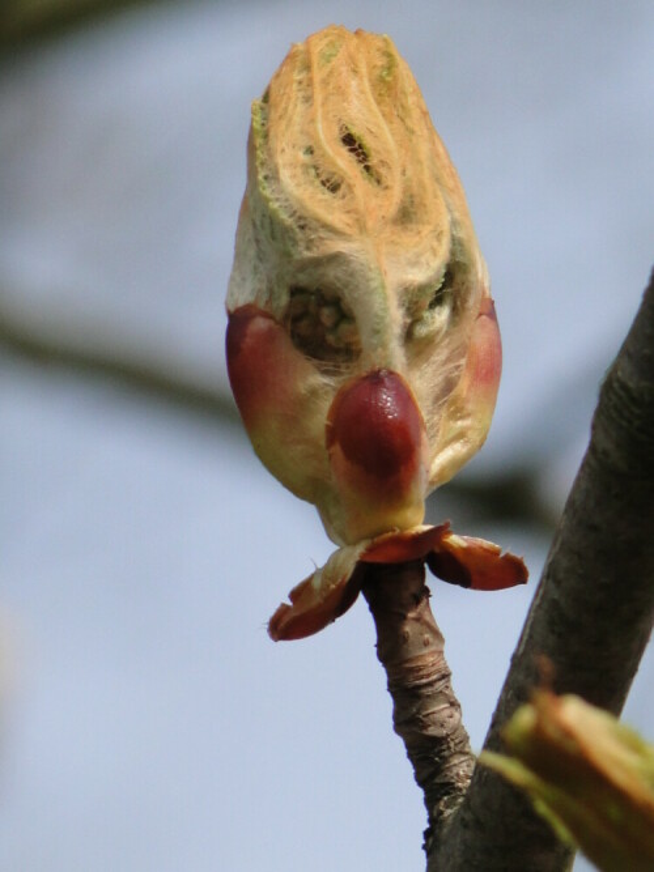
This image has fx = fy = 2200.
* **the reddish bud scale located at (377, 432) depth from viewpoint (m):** 0.20
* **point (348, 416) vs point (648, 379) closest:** point (648, 379)
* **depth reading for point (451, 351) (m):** 0.22
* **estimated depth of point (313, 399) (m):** 0.21
